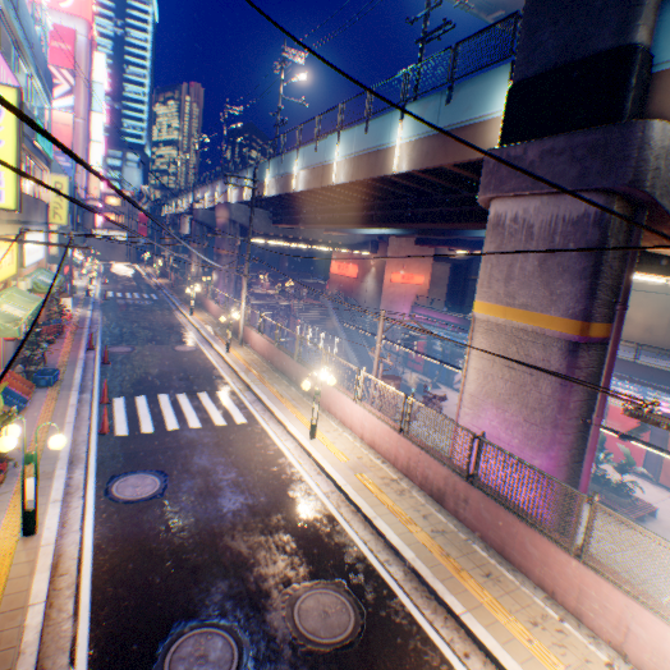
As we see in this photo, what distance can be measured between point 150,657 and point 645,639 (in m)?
7.56

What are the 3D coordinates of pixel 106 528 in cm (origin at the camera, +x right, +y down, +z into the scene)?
(-473, 398, 871)

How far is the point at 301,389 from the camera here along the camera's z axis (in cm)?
1772

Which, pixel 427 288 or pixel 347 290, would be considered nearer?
pixel 427 288

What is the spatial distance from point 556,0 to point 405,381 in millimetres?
30814

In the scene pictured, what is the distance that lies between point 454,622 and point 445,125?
13533mm

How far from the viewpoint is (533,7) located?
9838mm

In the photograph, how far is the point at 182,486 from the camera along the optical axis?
34.2 feet

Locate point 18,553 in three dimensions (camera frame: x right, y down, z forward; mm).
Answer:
(-5686, 3883, 7565)

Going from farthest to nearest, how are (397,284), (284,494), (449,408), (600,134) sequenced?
(397,284)
(449,408)
(284,494)
(600,134)

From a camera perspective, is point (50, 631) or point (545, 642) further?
point (545, 642)

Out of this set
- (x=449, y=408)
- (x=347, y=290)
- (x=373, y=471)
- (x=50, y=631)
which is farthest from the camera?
(x=347, y=290)

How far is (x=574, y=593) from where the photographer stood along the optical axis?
25.2ft

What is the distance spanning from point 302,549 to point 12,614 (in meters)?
4.86

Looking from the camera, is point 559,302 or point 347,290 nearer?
point 559,302

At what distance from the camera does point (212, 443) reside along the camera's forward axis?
503 inches

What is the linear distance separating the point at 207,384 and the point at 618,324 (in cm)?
1472

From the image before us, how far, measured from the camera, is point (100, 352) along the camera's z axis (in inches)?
797

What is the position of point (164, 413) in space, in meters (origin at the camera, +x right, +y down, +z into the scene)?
(-5.93, 2.68, 14.36)

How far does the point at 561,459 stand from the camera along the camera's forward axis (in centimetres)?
989

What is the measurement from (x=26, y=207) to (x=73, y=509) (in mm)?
11172

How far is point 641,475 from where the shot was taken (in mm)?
27245

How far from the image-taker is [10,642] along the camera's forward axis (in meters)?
6.05
